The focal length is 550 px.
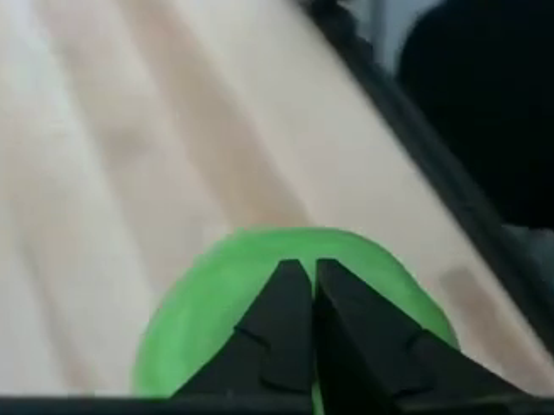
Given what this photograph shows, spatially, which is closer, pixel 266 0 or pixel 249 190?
pixel 249 190

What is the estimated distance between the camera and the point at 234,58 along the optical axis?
301 millimetres

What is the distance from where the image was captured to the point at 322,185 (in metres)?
0.270

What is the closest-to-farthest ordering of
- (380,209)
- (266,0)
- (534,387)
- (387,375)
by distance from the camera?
(387,375) → (534,387) → (380,209) → (266,0)

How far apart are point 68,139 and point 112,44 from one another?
0.212 feet

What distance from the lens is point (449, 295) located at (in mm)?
248

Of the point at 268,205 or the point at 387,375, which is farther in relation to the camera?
the point at 268,205

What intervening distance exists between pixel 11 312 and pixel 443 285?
191 mm

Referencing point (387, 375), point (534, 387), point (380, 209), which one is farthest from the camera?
point (380, 209)

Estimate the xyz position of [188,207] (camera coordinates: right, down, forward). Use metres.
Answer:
(-0.042, 0.000, 0.262)

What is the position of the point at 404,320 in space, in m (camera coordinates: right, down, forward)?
(0.018, 0.016, 0.079)

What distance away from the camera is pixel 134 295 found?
9.54 inches

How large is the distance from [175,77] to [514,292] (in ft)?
0.655

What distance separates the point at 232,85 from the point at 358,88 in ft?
0.222

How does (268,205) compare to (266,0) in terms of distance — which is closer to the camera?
(268,205)

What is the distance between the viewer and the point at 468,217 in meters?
0.264

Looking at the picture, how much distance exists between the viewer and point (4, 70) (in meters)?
0.293

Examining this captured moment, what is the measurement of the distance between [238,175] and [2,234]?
114mm

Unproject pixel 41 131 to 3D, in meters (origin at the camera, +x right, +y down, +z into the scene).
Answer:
(-0.121, -0.039, 0.276)

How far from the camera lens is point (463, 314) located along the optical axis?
0.245m

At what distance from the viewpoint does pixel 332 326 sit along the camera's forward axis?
0.084m

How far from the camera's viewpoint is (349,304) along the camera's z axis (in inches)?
3.36

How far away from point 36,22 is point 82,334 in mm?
186
